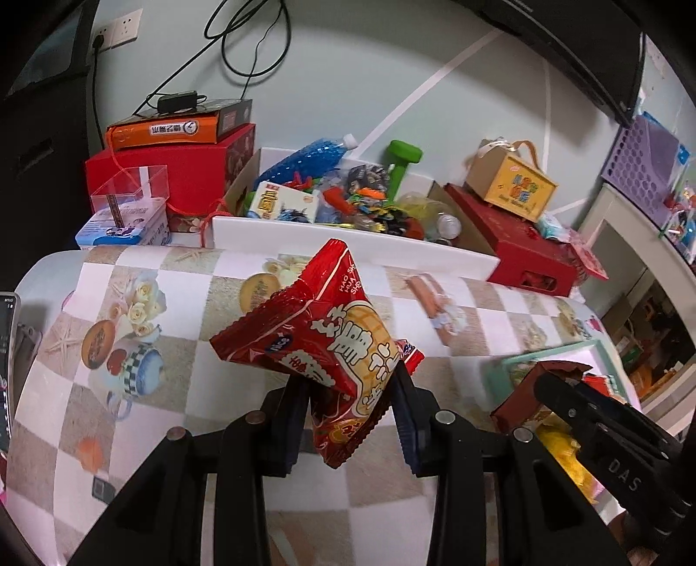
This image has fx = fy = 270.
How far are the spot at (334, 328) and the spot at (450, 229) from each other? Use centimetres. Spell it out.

Thirty-nine centimetres.

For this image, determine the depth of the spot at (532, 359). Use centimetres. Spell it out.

Twenty-six centimetres.

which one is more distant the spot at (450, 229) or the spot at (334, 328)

The spot at (450, 229).

